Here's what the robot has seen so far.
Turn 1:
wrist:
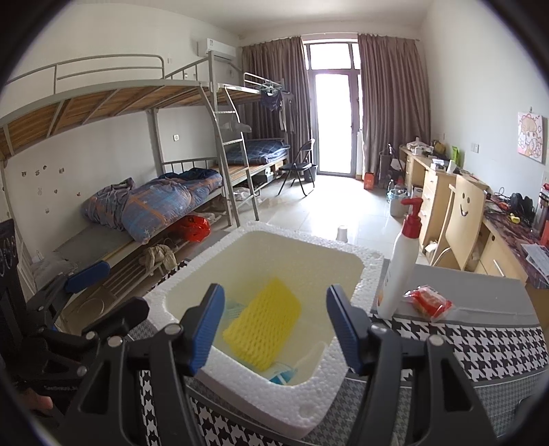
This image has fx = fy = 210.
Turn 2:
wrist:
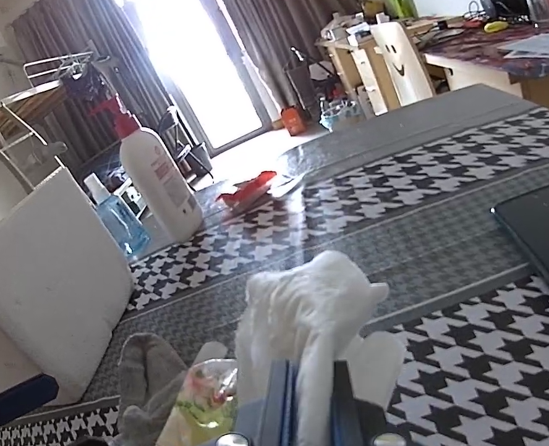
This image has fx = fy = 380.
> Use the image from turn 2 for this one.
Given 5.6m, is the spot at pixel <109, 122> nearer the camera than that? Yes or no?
Yes.
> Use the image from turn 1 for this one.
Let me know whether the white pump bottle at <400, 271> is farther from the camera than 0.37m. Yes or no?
No.
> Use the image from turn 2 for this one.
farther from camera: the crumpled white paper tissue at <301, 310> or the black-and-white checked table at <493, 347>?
black-and-white checked table
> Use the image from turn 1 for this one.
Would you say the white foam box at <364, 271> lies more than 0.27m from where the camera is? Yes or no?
No.
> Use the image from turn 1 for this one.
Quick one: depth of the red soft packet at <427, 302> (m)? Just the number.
0.28
